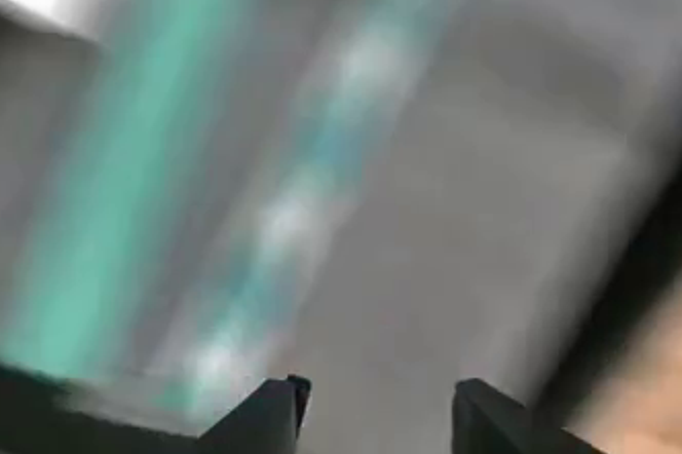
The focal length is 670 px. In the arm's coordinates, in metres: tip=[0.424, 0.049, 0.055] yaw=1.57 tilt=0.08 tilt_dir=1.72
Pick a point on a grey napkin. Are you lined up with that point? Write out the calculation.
Grey napkin: pixel (494, 202)
Spot straight below the gripper: (352, 292)
Error right in the picture: about 0.034 m
Error up in the picture: about 0.022 m
Picture right, in the arm's axes = (cos(yaw), sin(yaw)) = (cos(1.57), sin(1.57)) = (0.001, 1.000)
Picture up, in the arm's axes = (-sin(yaw), cos(yaw)) = (-1.000, 0.001)
Move = error right * picture right + error up * picture up = 0.034 * (0.001, 1.000) + 0.022 * (-1.000, 0.001) = (-0.022, 0.034) m
Target = tip + move = (0.424, 0.049) + (-0.022, 0.034) = (0.402, 0.083) m
Length of the move = sqrt((-0.022)^2 + 0.034^2) = 0.040 m
Lined up (within 0.02 m)? 0.040 >= 0.02, so no
